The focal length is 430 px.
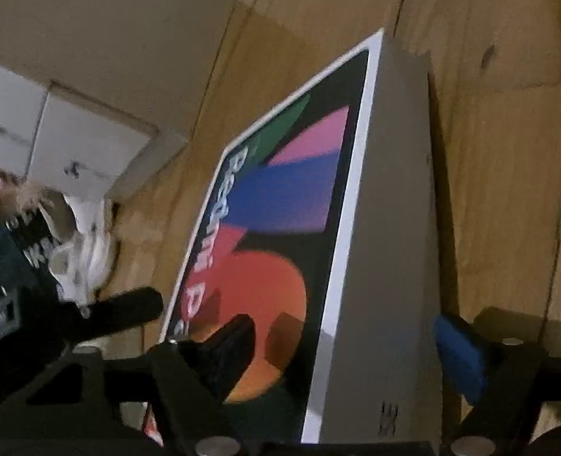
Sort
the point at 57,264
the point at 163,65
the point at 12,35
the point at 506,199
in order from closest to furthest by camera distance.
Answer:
the point at 506,199
the point at 12,35
the point at 163,65
the point at 57,264

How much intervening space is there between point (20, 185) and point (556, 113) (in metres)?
0.919

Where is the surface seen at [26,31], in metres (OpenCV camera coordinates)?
(-0.334, -0.245, 0.449)

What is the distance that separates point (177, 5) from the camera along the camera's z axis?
59.6 cm

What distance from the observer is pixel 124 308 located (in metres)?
0.193

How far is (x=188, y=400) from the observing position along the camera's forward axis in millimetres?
72

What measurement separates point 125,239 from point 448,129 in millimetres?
620

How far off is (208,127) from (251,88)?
0.095m

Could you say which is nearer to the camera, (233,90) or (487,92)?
(487,92)

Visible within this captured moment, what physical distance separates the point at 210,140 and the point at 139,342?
0.250 meters

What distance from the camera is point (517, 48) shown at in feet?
0.640

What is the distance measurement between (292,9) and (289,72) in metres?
0.112

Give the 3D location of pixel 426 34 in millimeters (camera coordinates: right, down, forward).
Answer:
(94, -129, 259)

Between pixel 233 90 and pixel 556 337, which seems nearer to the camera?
pixel 556 337

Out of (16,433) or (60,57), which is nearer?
(16,433)

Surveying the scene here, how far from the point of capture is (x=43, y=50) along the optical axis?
0.460 metres

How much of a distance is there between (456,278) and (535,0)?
0.539 feet

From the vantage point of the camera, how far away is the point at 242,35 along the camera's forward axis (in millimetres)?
562

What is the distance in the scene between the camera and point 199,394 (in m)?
0.075

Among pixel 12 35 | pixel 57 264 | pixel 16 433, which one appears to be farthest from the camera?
pixel 57 264

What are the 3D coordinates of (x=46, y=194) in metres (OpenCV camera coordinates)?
(-0.486, -0.066, 0.808)

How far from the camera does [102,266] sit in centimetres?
73.3

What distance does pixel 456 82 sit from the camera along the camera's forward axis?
0.742ft
